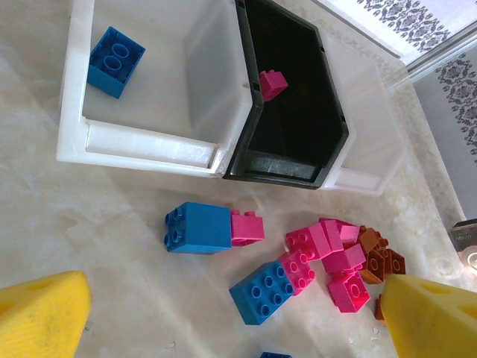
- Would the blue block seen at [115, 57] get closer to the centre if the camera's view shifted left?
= yes
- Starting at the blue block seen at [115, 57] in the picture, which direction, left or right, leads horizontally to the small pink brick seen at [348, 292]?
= right
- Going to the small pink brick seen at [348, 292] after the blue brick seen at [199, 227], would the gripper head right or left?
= right
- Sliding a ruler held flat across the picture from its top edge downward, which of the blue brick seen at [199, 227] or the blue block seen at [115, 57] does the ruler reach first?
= the blue block
